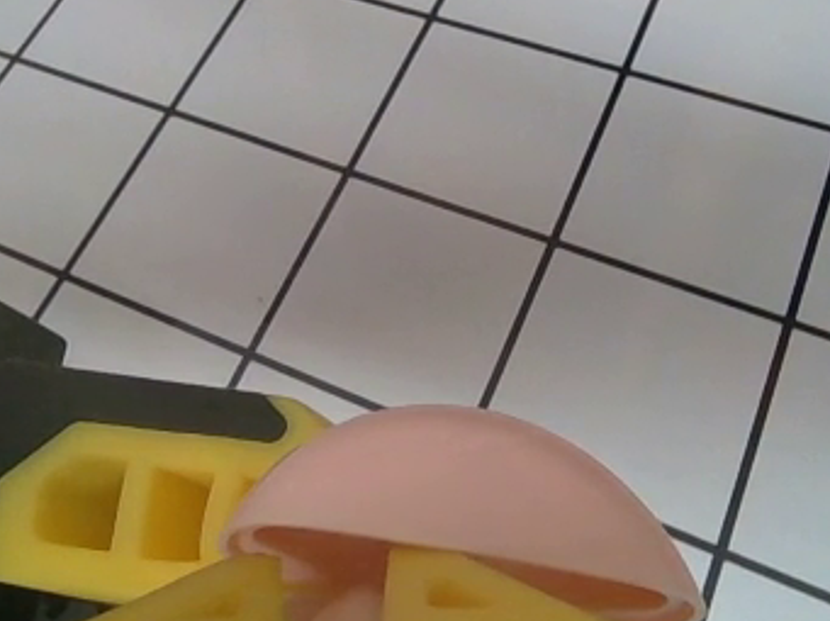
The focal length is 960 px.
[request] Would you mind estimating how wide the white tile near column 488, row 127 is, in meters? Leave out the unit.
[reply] 0.093
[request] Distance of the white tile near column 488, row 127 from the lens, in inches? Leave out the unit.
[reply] 17.9
